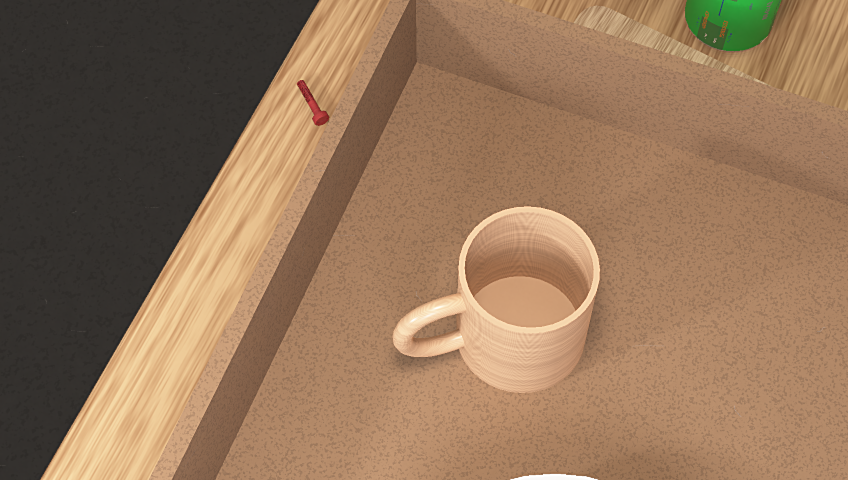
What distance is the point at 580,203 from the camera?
0.841m

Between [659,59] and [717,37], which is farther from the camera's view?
[717,37]

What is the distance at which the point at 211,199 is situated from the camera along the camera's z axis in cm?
84.8

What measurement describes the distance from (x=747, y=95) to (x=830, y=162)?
0.065 m

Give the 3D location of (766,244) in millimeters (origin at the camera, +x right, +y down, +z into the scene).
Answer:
(190, 2, 829)

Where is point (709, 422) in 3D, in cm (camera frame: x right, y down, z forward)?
(14.9, 9.5, 78.1)

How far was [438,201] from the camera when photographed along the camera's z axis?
2.763 feet

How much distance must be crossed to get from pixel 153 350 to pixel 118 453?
60 mm

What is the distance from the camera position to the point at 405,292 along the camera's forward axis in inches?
32.14

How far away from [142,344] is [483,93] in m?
0.244

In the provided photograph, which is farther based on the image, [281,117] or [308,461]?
[281,117]

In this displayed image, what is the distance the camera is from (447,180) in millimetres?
848

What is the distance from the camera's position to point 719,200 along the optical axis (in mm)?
842

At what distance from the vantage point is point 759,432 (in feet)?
2.554

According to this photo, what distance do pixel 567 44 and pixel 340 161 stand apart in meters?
0.139

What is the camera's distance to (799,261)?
2.703 feet
